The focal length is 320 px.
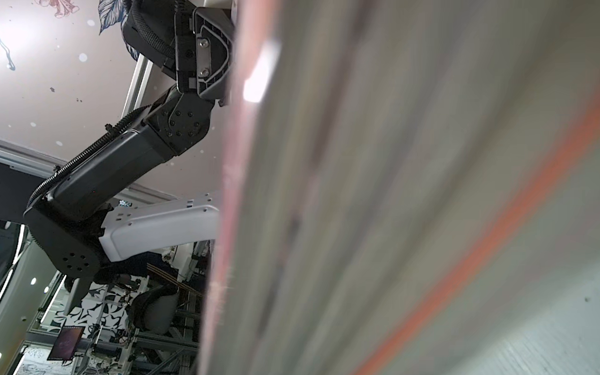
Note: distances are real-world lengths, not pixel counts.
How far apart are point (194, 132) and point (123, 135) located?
3.51 inches

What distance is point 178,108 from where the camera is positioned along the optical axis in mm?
342

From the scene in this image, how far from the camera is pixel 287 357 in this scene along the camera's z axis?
0.108 metres

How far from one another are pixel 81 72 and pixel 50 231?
390 millimetres

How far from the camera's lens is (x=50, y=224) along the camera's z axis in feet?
1.219

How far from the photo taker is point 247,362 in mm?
103

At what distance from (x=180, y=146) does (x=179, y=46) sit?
4.61 inches

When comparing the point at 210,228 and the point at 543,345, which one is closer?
the point at 543,345

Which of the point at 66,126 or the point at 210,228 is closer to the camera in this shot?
the point at 210,228

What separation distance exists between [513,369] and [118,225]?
0.437 metres

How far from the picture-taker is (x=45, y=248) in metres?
0.382

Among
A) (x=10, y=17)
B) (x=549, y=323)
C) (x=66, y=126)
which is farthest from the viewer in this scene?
(x=66, y=126)

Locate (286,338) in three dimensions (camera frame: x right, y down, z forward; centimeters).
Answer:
(-0.6, 5.4, 12.6)

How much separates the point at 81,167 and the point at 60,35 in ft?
1.260

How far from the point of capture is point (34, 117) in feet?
2.073

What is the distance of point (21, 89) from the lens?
0.599 m

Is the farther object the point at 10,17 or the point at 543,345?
the point at 10,17

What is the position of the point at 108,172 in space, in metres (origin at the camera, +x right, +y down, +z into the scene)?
(-0.239, -0.017, 0.373)

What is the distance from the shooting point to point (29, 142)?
0.653 metres

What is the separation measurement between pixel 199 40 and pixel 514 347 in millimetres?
333

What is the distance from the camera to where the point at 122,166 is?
14.61 inches

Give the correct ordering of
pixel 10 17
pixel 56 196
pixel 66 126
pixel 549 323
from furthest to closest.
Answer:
1. pixel 66 126
2. pixel 10 17
3. pixel 56 196
4. pixel 549 323

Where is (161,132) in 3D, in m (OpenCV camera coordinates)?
(-0.163, -0.061, 0.354)
